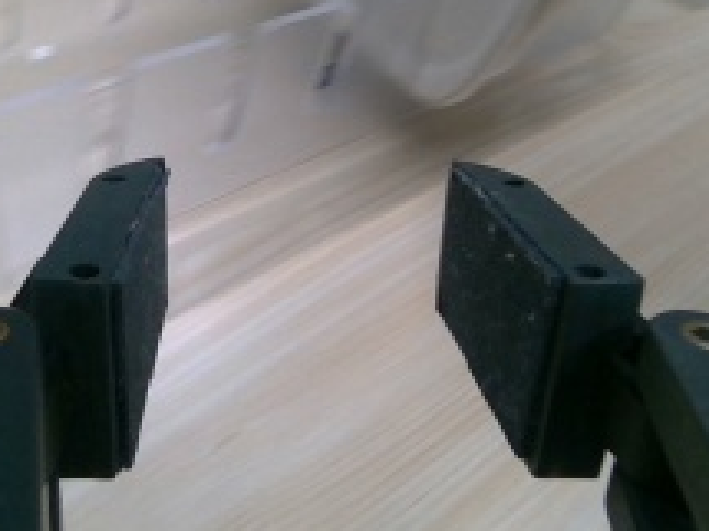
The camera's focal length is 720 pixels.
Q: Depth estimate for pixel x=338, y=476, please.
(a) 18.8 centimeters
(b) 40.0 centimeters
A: a
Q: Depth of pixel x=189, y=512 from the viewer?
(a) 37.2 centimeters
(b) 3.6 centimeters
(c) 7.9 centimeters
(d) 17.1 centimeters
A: d
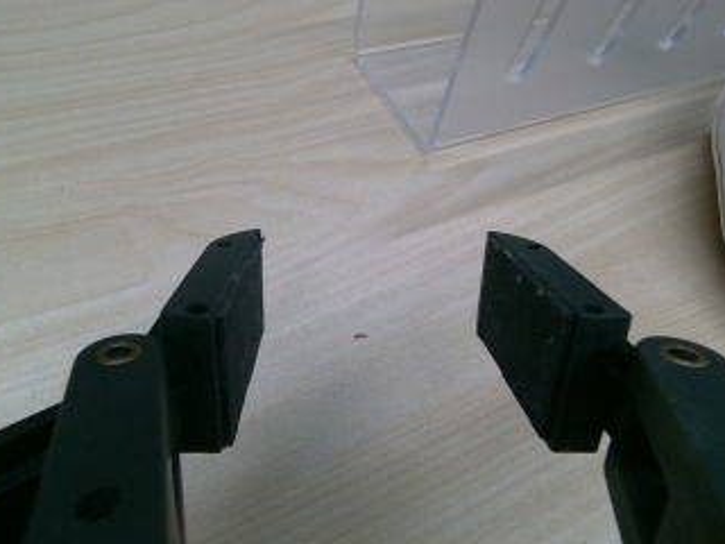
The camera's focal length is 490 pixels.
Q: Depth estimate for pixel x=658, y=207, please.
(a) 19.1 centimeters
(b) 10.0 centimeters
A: a
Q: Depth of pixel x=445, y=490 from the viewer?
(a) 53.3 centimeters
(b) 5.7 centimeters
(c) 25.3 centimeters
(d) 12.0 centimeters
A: d
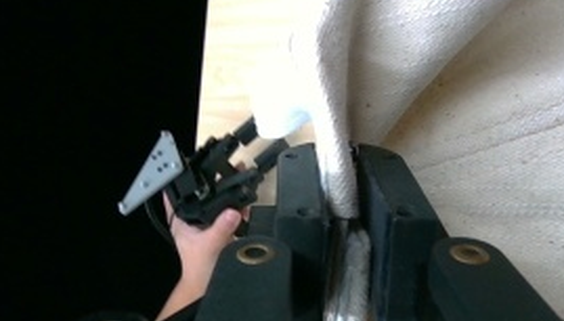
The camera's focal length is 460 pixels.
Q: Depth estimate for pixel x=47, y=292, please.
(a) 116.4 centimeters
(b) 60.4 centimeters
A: a
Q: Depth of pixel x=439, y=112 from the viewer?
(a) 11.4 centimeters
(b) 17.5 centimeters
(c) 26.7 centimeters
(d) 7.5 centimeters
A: b
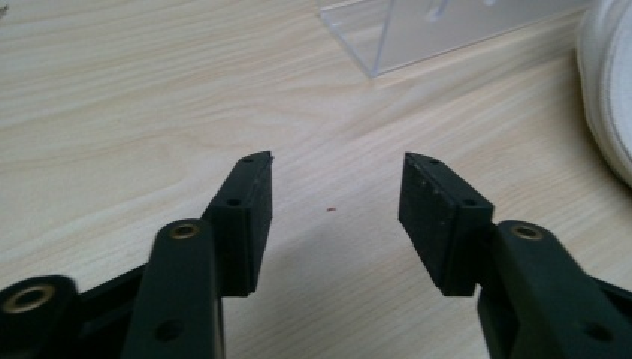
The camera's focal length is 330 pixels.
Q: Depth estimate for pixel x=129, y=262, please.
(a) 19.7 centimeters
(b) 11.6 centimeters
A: b
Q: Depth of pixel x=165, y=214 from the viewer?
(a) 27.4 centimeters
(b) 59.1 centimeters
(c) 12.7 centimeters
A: c
